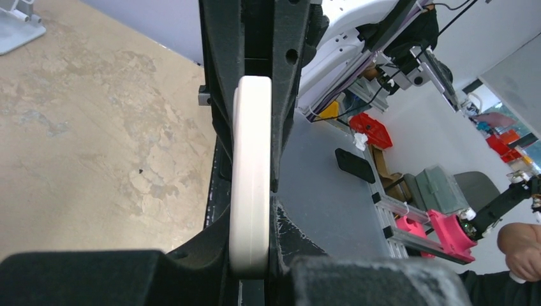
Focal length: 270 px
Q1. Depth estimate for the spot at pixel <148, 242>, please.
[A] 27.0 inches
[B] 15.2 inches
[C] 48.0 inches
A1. [B] 15.2 inches

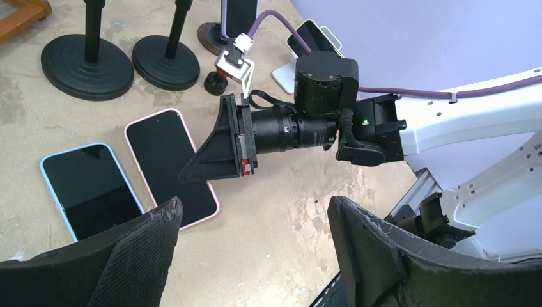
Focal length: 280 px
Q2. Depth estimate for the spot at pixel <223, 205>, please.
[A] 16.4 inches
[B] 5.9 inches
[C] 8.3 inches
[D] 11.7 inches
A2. [A] 16.4 inches

